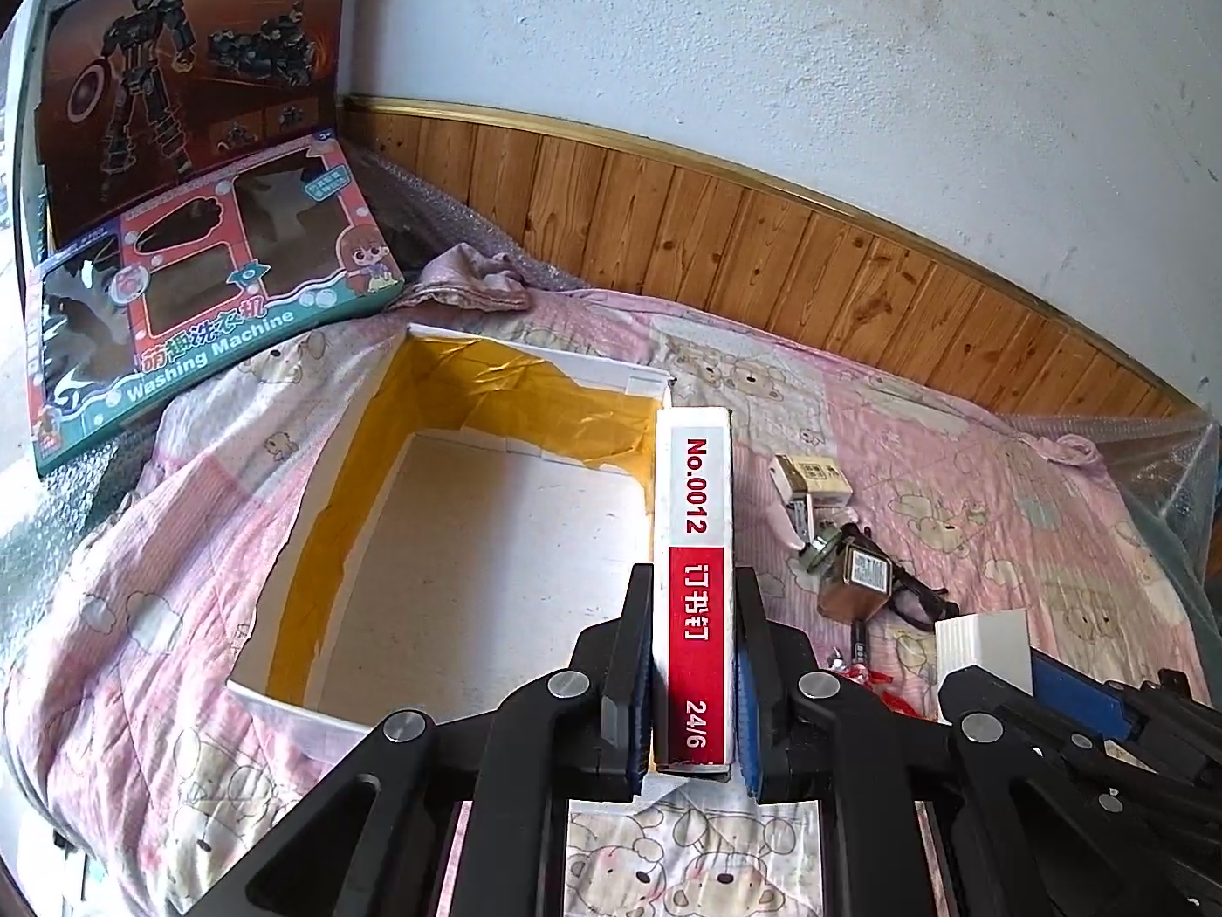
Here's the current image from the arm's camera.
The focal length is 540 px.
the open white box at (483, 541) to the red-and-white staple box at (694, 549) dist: 13.8 in
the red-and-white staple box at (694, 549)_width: 0.6 in
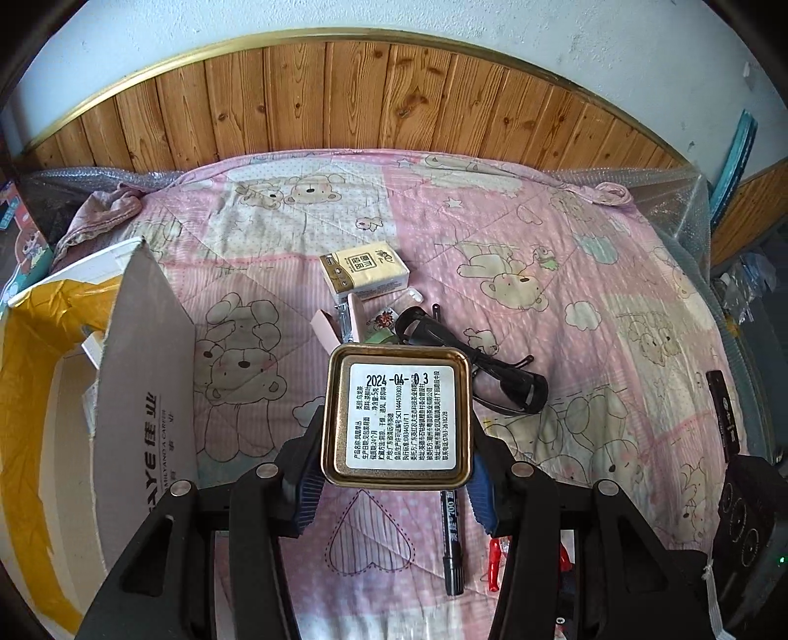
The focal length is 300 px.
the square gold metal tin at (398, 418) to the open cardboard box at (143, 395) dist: 6.5 in
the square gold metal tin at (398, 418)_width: 1.8 in
